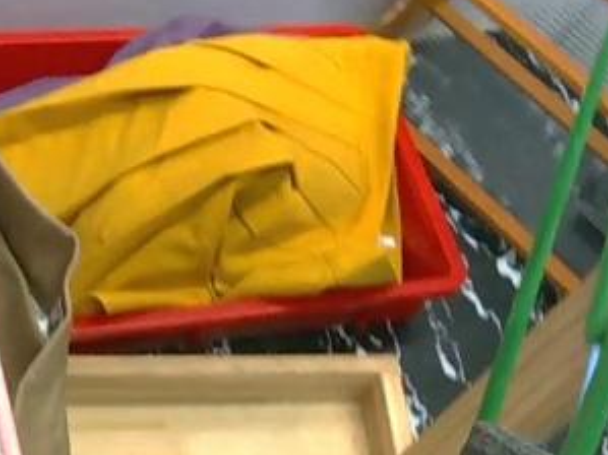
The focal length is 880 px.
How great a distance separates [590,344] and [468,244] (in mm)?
440

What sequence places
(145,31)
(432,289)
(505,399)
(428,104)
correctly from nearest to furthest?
(505,399)
(432,289)
(145,31)
(428,104)

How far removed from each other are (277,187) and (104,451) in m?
0.232

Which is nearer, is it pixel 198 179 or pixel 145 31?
pixel 198 179

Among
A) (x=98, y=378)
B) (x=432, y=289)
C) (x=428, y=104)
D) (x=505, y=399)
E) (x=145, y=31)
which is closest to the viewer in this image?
(x=505, y=399)

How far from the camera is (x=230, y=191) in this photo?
0.628 m

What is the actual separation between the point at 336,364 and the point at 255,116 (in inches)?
7.71

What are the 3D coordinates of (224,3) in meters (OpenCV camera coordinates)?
(-0.078, -0.212, 0.859)

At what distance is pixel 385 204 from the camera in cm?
77.5

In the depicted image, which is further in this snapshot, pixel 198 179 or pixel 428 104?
pixel 428 104

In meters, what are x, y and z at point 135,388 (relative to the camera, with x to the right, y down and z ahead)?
(-0.125, 0.119, 0.633)

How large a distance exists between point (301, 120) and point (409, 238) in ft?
0.447

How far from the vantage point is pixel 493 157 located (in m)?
0.905

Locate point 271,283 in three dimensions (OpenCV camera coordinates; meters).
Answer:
(-0.025, 0.042, 0.646)

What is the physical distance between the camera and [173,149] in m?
0.652

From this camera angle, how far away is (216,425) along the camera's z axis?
66.1 cm

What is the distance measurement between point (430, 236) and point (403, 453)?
0.219 meters

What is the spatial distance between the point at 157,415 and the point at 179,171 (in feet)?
0.605

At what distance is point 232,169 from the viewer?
2.060 feet

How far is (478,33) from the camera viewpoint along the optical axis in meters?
0.972

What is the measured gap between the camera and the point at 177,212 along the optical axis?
62.3 cm

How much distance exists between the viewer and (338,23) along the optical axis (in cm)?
93.7

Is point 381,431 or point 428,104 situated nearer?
point 381,431
